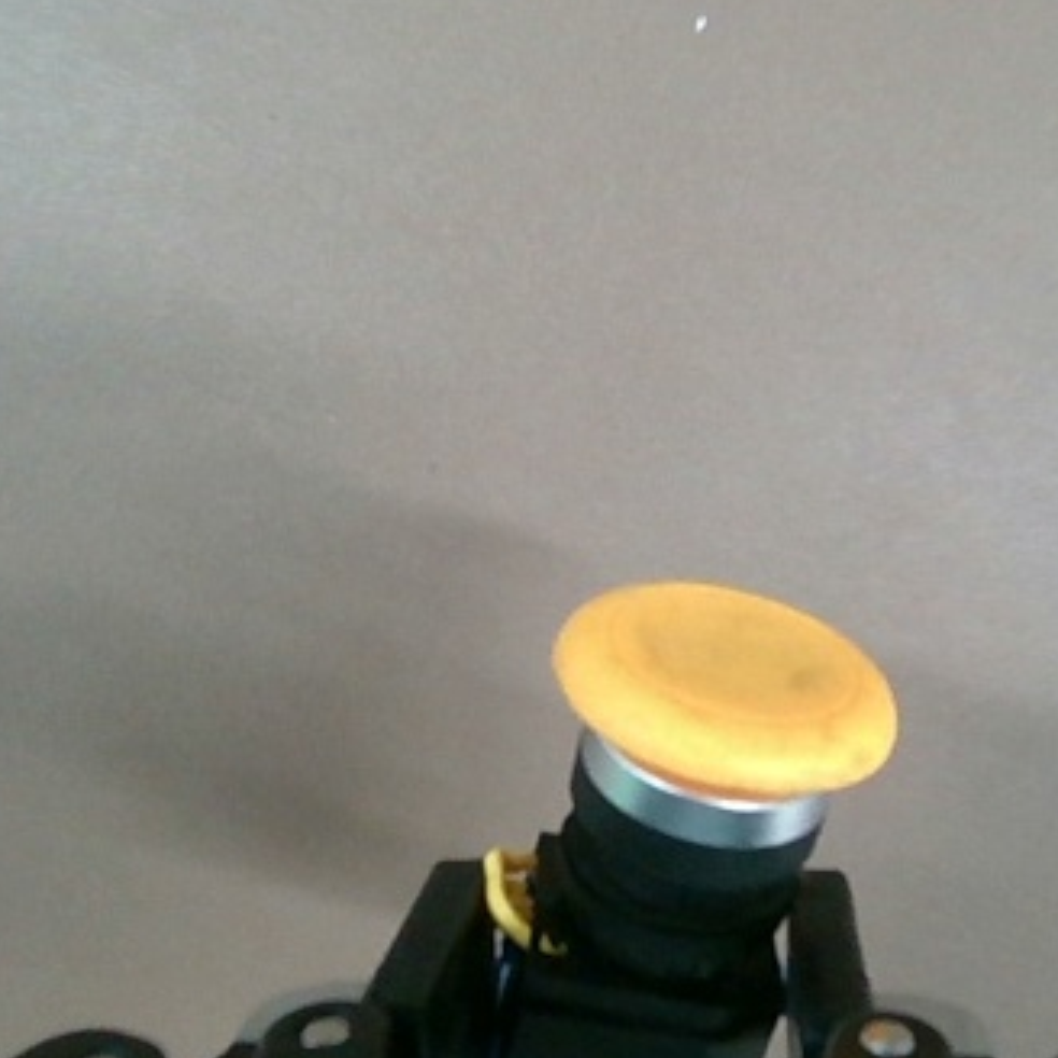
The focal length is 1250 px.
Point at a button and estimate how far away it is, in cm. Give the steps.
Position in the image: (724, 695)
Edge pixels: (560, 638), (890, 748)
Span in the image = √((890 − 560)² + (748 − 638)²) = 348 px
Real span ≈ 3.6 cm
Depth = focal length × real span ÷ span in the image = 1250 × 3.6 ÷ 348 = 12.9 cm
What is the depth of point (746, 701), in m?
0.127
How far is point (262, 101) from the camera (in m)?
0.246
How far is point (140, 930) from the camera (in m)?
0.256
